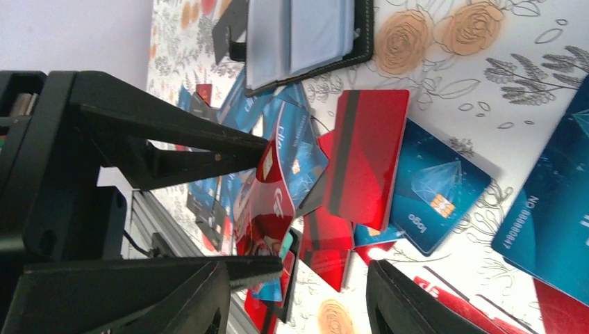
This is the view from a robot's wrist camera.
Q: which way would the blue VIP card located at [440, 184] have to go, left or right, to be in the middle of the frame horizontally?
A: left
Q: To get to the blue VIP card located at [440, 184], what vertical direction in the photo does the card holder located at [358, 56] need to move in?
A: down
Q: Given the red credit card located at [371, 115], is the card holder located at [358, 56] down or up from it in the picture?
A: up
